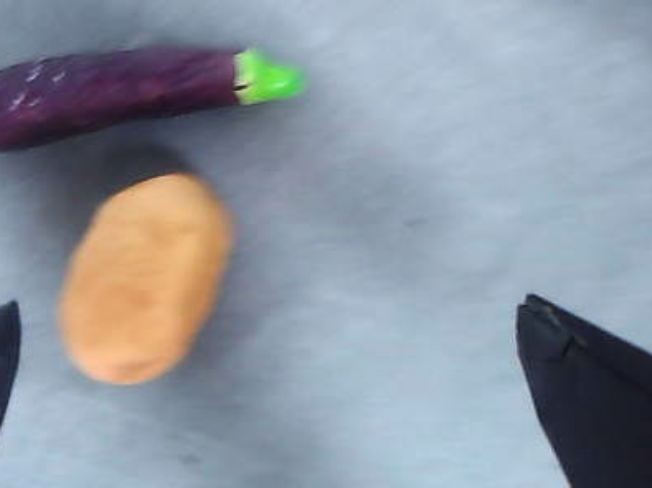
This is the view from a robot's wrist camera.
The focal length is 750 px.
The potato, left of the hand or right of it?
left
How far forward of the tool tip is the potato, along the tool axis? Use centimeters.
15.3
